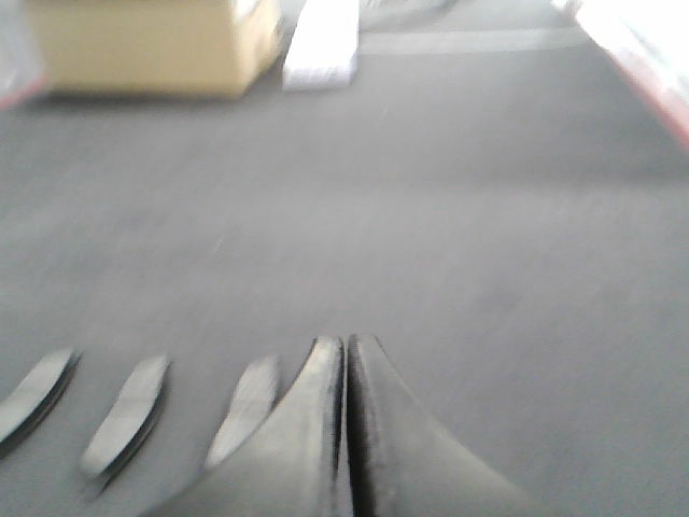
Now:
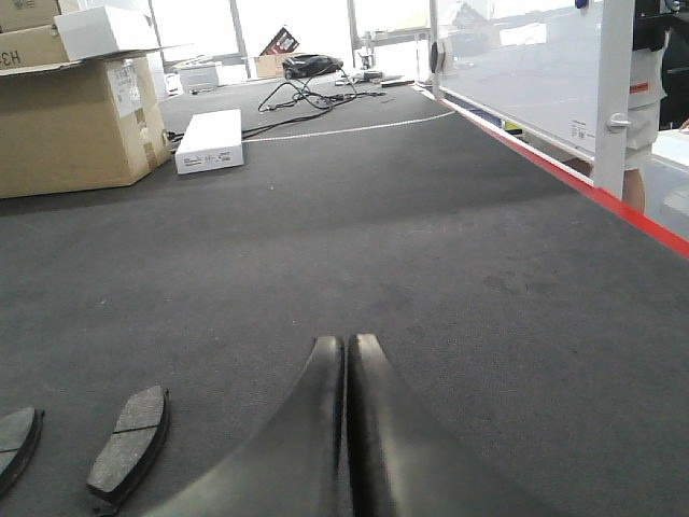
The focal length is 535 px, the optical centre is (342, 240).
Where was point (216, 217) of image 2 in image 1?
[323, 152]
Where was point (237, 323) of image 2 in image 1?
[341, 295]
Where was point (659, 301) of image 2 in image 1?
out of view
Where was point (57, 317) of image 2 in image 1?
[177, 254]
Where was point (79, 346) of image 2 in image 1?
[197, 293]
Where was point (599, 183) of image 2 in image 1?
out of view
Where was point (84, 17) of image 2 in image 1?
out of view
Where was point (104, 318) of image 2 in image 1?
[219, 264]
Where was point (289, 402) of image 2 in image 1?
on the gripper
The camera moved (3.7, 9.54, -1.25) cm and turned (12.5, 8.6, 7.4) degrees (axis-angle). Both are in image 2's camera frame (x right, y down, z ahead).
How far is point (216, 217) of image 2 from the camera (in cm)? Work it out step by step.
In image 1: (323, 152)
Lens distortion: small
Without the rotation = (323, 152) rotated by (-12.5, -8.6, -7.4) degrees = (238, 277)
Shift in y = 277 - 217 = 60 px
Pixels from centre = 277 - 240 = 37 px
Depth = (focal length · move down - pixels from centre · move ahead) / shift = (535 · 9.54 - 37 · (-1.25)) / 60 = (5103.9 - (-46.25)) / 60 = 5150.15 / 60 = 85.8 cm
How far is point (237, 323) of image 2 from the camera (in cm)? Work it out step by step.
In image 1: (341, 295)
Lens distortion: small
Without the rotation = (341, 295) rotated by (-12.5, -8.6, -7.4) degrees = (273, 424)
Shift in y = 424 - 323 = 101 px
Pixels from centre = 424 - 240 = 184 px
Depth = (focal length · move down - pixels from centre · move ahead) / shift = (535 · 9.54 - 184 · (-1.25)) / 101 = (5103.9 - (-230)) / 101 = 5333.9 / 101 = 52.8 cm
